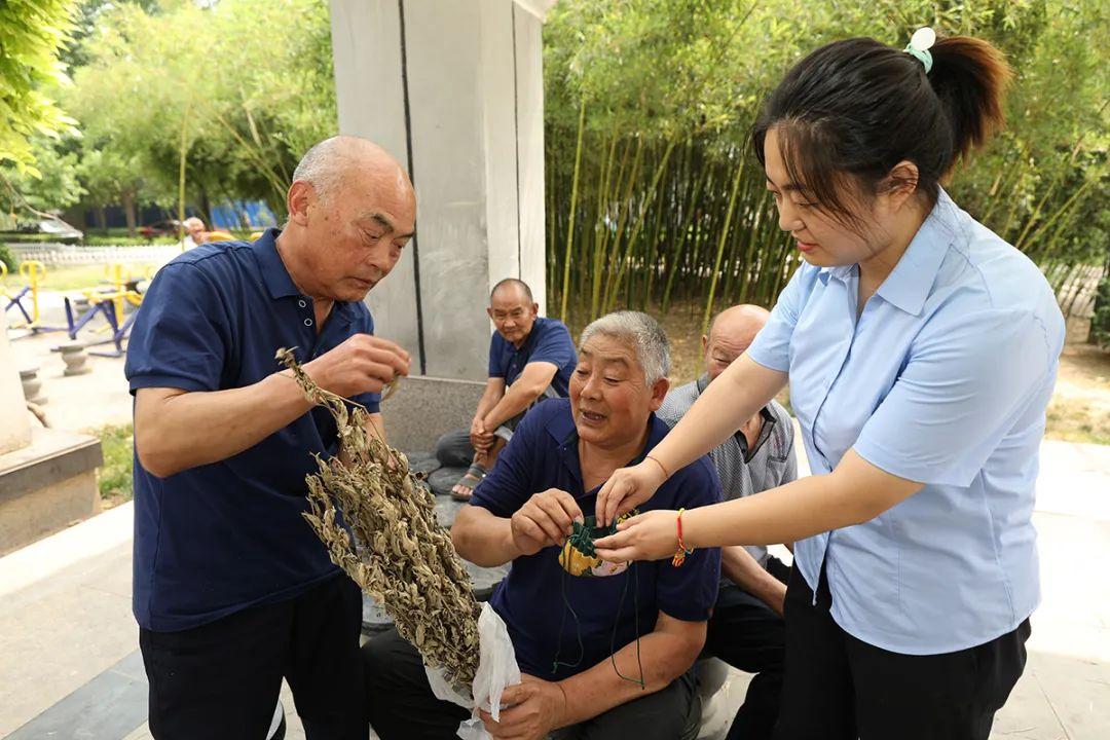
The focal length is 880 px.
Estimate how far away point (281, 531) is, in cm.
126.1
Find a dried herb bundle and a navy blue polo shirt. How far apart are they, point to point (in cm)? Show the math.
Dried herb bundle: at (393, 540), depth ≈ 114.3 cm
Navy blue polo shirt: at (246, 489), depth ≈ 121.8 cm
Gap across the image ≈ 22.5 cm
Depth gap = 121.8 − 114.3 = 7.5 cm
Straight-line distance = √(gap across the image² + depth gap²) = √(22.5² + 7.5²) = 23.7 cm
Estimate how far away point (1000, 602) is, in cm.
106.6
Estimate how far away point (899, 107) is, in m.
0.924
